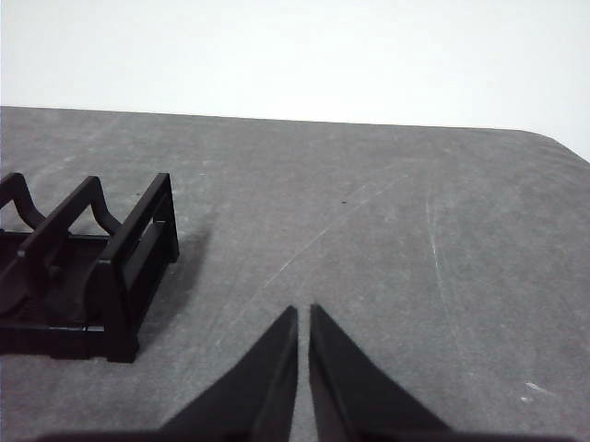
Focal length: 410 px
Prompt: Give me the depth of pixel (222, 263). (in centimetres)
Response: Roughly 35.4 centimetres from the viewpoint.

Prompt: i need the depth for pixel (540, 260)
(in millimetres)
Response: Maybe 385 millimetres.

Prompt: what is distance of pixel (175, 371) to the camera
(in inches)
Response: Depth: 10.2 inches.

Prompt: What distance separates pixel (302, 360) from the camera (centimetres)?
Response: Close to 27.1 centimetres.

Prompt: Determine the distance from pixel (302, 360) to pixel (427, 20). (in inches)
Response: I get 22.7 inches.

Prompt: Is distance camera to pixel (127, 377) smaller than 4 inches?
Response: No

